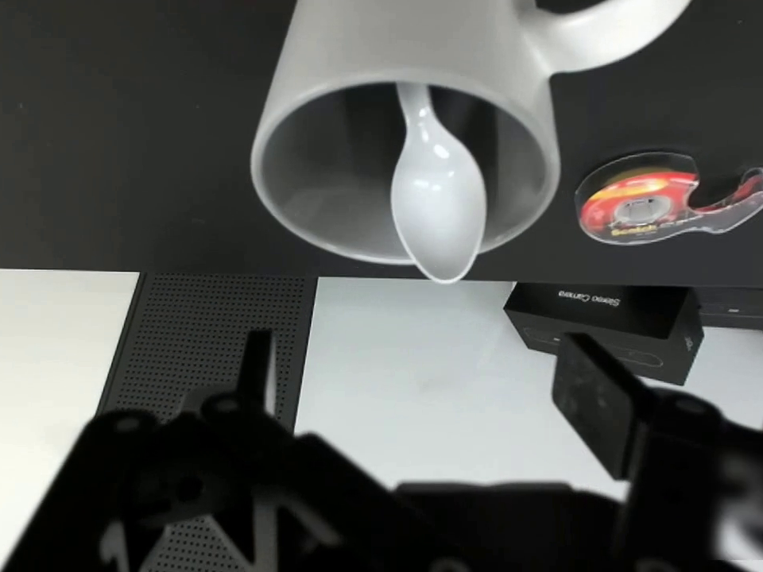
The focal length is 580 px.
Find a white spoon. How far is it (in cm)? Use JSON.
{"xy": [439, 199], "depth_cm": 18.0}
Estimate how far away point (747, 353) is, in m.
0.753
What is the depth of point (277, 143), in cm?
16.6
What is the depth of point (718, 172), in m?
0.307
